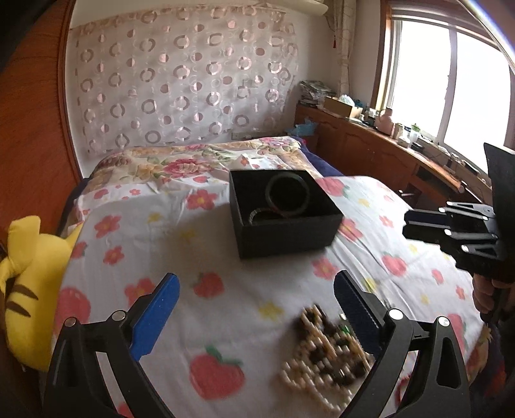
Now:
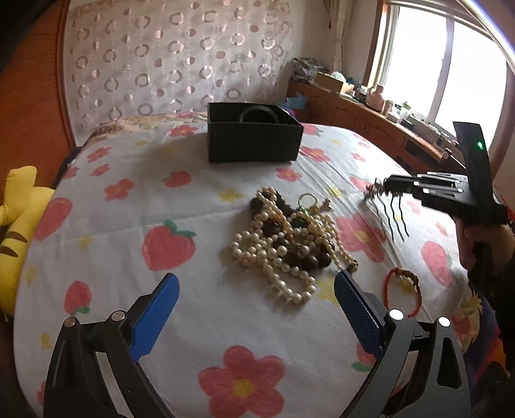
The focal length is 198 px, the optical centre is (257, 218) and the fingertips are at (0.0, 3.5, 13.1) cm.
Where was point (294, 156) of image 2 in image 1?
[329, 242]
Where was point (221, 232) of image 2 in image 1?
[268, 359]
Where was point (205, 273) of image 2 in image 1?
[258, 401]
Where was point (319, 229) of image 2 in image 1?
[360, 351]
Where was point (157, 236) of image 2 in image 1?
[203, 366]
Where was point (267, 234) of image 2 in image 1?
[313, 360]
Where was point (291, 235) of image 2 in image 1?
[335, 360]
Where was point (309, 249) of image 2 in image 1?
[349, 368]
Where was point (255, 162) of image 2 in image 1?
[289, 254]
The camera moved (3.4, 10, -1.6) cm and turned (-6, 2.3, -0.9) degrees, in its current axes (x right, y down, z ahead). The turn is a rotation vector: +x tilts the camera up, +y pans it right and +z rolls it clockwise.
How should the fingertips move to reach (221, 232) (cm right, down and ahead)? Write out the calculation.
In image 1: (268, 359)
Lens distortion: too large to triangulate
Depth ≈ 17.8 cm
Right of the camera = (x - centre x) · depth / focal length = (221 - 257) · 17.8 / 198 = -3.2 cm
Down from the camera = (y - centre y) · depth / focal length = (232 - 218) · 17.8 / 198 = 1.3 cm
From the fingertips = (right, down, depth) - fingertips = (-3.2, 1.3, 17.8) - (0.0, 3.5, 13.1) = (-3.2, -2.2, 4.7) cm
If I closed now, would that point be between the fingertips? no
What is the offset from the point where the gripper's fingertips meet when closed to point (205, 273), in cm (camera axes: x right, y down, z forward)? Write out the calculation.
In image 1: (258, 401)
Lens distortion: too large to triangulate
Depth ≈ 14.7 cm
Right of the camera ≈ -4.1 cm
Down from the camera ≈ 4.2 cm
From the fingertips = (right, down, depth) - fingertips = (-4.1, 4.2, 14.7) - (0.0, 3.5, 13.1) = (-4.1, 0.7, 1.6) cm
If I closed now, would that point be between the fingertips? maybe
